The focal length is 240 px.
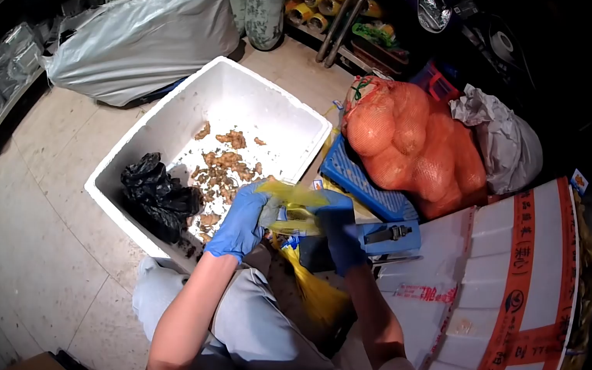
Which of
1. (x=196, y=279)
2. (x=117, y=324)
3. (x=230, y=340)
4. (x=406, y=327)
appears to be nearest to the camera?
(x=196, y=279)

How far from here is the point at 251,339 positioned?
0.314 metres

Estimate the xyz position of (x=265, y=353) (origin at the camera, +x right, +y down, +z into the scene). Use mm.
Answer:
(-42, 277, 318)

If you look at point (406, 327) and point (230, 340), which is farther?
point (406, 327)

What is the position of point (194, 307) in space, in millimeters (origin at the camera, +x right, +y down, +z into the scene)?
(-130, 160, 261)

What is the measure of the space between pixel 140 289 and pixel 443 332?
0.599m

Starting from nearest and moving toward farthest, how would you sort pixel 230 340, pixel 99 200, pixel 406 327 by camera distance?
1. pixel 230 340
2. pixel 99 200
3. pixel 406 327

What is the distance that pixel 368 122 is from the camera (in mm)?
642

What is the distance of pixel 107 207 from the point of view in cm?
43.8

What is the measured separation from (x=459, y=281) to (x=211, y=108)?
0.988 m

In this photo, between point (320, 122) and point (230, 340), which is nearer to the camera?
point (230, 340)

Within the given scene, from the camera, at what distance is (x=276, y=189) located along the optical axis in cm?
35.0

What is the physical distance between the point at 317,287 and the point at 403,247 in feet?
1.082

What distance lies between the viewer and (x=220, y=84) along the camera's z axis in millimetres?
774

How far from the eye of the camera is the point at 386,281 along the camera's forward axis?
2.380 ft

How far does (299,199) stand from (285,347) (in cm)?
25.2

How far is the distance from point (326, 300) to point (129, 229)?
673 millimetres

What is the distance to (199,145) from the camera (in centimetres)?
84.2

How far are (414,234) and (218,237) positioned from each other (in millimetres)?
614

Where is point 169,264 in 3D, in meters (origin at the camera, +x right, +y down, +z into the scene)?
(-0.271, 0.172, 0.443)

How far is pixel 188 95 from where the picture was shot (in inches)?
25.44

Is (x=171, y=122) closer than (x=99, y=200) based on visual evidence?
No

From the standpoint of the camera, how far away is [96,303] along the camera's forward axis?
21.20 inches
